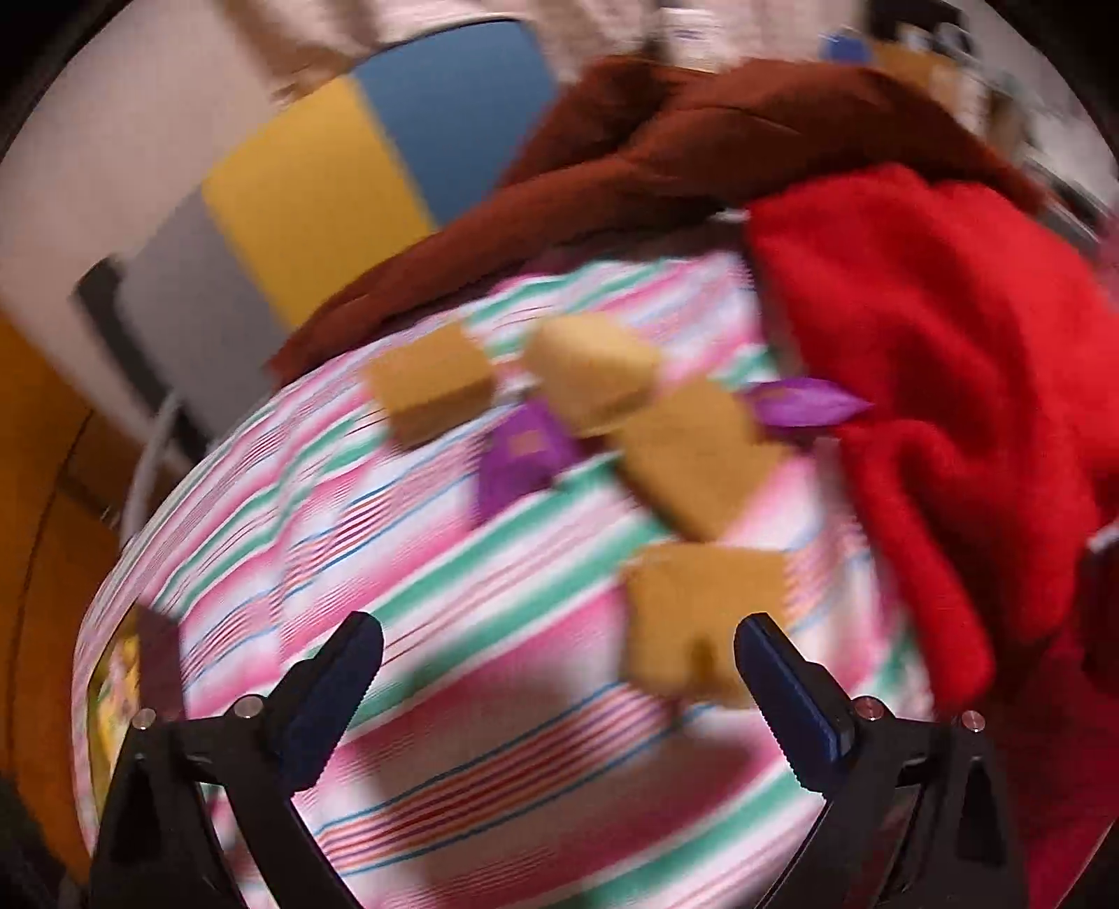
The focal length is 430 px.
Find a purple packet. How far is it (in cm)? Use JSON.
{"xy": [525, 455], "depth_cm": 21.2}
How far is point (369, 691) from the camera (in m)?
0.20
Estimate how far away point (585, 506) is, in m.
0.22
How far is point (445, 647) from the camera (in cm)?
20.0
